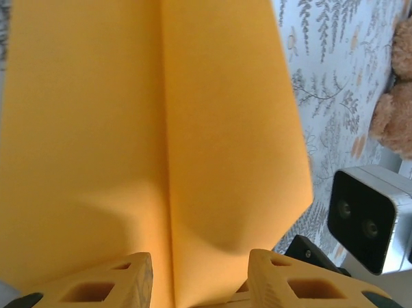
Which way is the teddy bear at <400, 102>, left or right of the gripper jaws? Going by the photo, right.
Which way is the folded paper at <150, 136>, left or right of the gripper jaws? Going by the photo, left.
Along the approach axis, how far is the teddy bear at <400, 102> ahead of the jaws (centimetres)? 31.4 cm forward.
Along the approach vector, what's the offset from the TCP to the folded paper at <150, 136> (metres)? Around 0.020 m forward.
